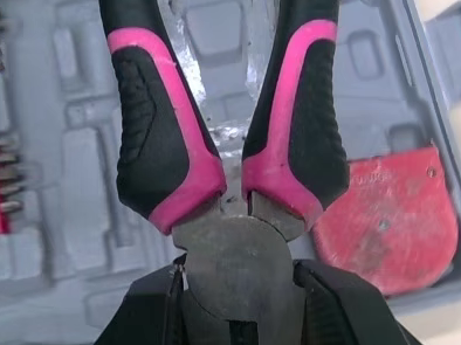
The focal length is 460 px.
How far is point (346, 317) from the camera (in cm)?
6.9
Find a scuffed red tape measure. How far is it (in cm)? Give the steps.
Position in the image: (391, 232)
Edge pixels: (315, 239), (454, 213)
Span in the image = sqrt((454 - 315)**2 + (239 - 213)**2) = 141 px
Physical span ~ 5.6 cm
Depth = focal length * physical span / span in the image = 460 * 5.6 / 141 = 18.3 cm
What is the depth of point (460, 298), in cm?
18.3
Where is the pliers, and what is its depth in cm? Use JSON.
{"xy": [242, 302], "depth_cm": 8.6}
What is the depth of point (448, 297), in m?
0.183
